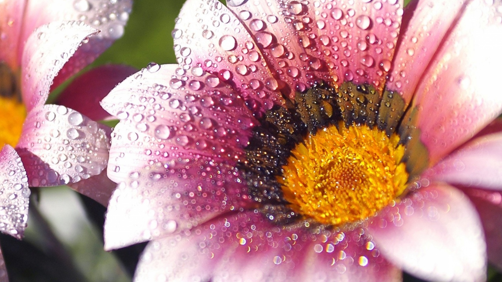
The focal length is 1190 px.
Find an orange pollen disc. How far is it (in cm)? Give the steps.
Location: (344, 173)
Opposite edges: (282, 190), (401, 160)
Size in the image = √((401 − 282)² + (190 − 160)²) = 123 px
Actual size ≈ 2.0 cm
Depth = focal length × actual size ÷ size in the image = 1190 × 2.0 ÷ 123 = 19.3 cm
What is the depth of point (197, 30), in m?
0.179
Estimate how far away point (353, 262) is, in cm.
16.2
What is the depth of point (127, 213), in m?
0.167
